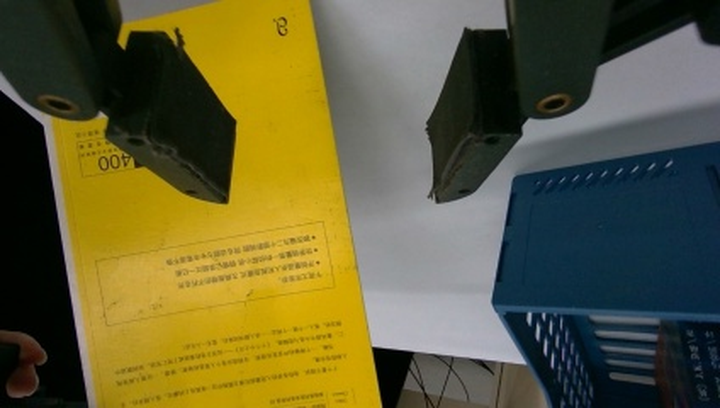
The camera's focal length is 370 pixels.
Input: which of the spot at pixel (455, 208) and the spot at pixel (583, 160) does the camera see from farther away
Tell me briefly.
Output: Farther: the spot at pixel (455, 208)
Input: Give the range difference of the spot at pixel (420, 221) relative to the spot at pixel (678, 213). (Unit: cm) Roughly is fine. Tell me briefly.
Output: Roughly 13 cm farther from the camera.
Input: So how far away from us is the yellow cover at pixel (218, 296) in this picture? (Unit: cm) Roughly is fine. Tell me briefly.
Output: Roughly 19 cm.
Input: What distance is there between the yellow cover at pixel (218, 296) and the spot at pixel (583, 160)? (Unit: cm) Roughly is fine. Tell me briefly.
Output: It's about 21 cm.
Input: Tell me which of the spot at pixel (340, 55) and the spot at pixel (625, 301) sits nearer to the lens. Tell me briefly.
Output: The spot at pixel (625, 301), it seems.
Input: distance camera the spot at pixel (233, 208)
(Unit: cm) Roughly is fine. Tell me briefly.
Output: Maybe 19 cm.
